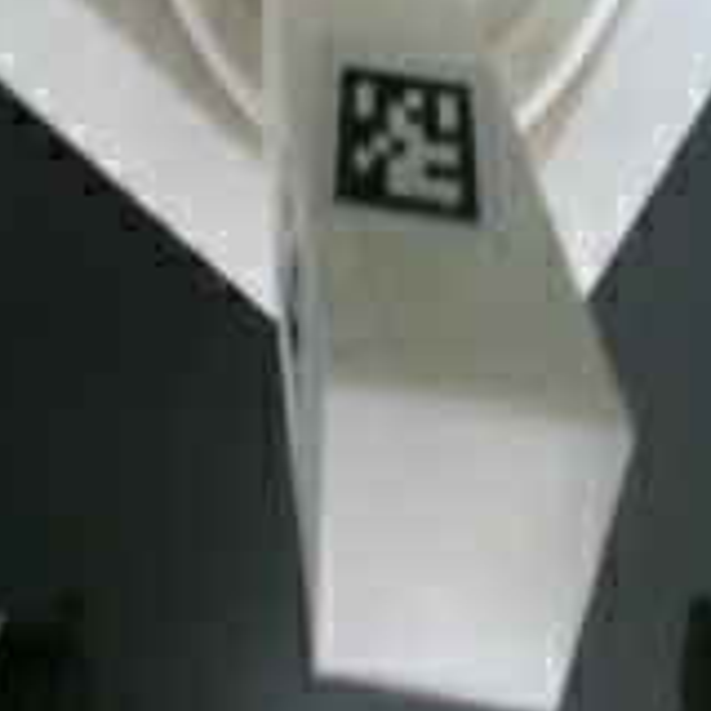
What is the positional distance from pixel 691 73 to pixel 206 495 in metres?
0.163

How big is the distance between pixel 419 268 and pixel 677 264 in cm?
13.1

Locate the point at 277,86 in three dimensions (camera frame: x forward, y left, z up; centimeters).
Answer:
(11.6, 1.3, 2.5)

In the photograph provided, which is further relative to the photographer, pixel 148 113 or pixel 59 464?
pixel 59 464

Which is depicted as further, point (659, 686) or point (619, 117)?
point (659, 686)

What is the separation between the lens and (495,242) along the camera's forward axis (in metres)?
0.094

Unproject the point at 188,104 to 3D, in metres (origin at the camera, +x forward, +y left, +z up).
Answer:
(0.152, 0.037, 0.031)

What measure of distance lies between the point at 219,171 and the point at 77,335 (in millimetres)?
82

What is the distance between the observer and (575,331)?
3.46 inches

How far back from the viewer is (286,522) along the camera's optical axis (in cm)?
24.0

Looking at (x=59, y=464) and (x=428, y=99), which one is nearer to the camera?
(x=428, y=99)

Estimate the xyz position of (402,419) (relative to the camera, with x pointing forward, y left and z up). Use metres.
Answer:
(0.084, -0.006, -0.004)

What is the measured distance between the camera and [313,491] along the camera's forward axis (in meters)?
0.094

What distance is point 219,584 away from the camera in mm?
253

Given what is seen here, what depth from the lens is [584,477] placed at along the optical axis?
86mm

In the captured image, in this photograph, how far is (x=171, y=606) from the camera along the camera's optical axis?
0.258 metres

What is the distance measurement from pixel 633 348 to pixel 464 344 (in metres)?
0.137

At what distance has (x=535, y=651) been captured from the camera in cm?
9.8

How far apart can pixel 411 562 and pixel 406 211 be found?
27mm

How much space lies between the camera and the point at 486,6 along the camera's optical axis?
6.32 inches

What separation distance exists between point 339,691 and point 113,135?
0.158m

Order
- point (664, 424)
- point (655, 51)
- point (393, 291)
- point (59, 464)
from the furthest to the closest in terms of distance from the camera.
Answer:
1. point (59, 464)
2. point (664, 424)
3. point (655, 51)
4. point (393, 291)

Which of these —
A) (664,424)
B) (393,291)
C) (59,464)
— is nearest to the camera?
(393,291)
